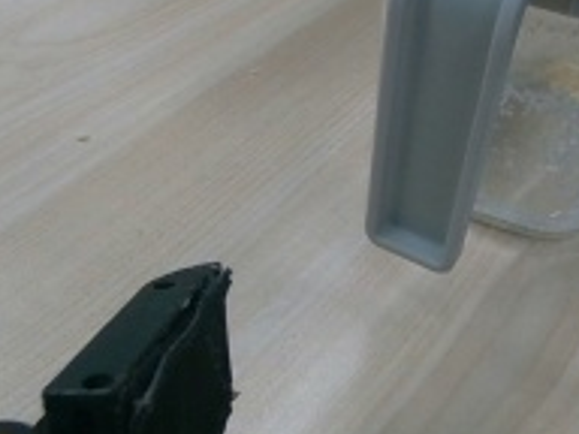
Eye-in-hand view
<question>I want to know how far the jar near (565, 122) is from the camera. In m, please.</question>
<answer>Depth: 0.147m.</answer>
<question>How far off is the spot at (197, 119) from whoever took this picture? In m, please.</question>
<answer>About 0.219m.</answer>
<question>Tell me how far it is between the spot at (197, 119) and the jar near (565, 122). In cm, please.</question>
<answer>Roughly 11.8cm.</answer>
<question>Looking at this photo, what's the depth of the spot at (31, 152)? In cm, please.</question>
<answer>21.1cm or so.</answer>
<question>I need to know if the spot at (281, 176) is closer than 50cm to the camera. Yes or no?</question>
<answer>Yes</answer>
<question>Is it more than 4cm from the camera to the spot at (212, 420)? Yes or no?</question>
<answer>Yes</answer>
